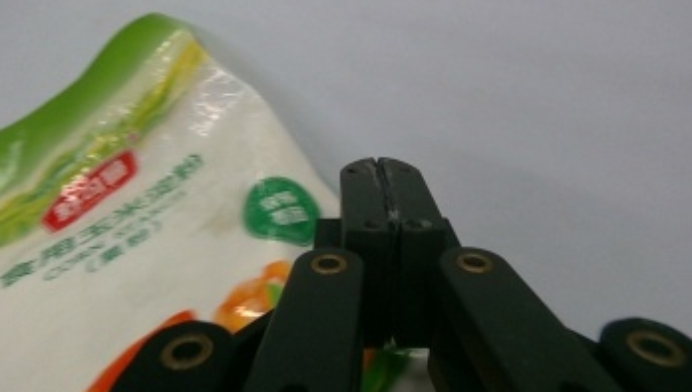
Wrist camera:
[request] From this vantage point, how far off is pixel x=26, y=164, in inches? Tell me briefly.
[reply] 7.1 inches from the camera.
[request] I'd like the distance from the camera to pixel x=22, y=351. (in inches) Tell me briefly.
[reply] Looks like 6.0 inches.
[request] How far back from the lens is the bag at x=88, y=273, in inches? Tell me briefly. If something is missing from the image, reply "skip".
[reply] The bag at x=88, y=273 sits about 6.3 inches away.
